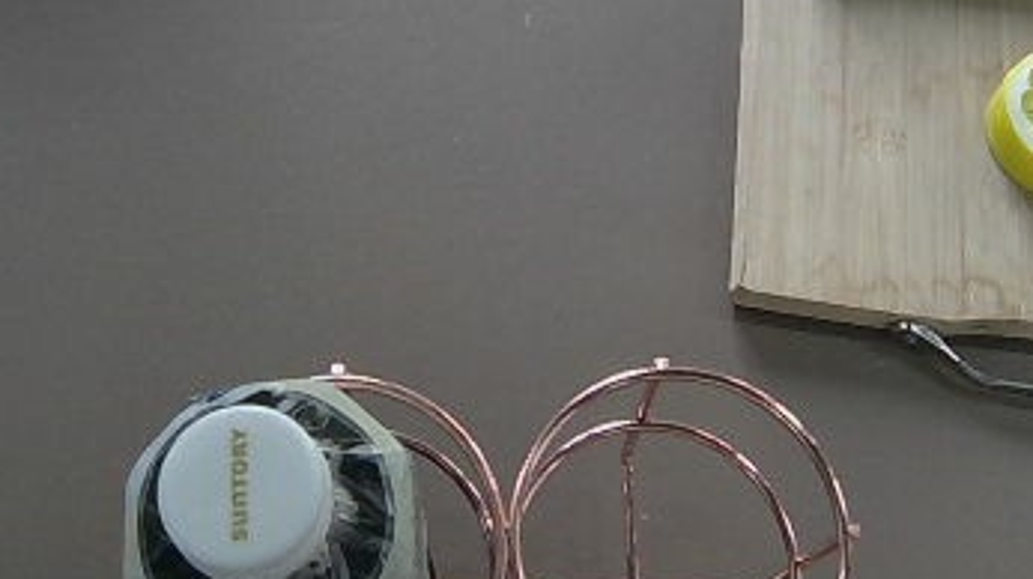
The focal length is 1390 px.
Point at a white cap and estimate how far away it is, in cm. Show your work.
Location: (243, 490)
Edge pixels: (182, 432), (308, 559)
Span in pixels = √((308 - 182)² + (559 - 432)²) = 179 px
Actual span ≈ 3.8 cm
Distance from the camera = focal length × actual span / span in pixels = 1390 × 3.8 / 179 = 29.5 cm
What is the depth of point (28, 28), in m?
0.535
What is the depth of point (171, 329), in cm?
48.8
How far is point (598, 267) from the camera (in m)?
0.516
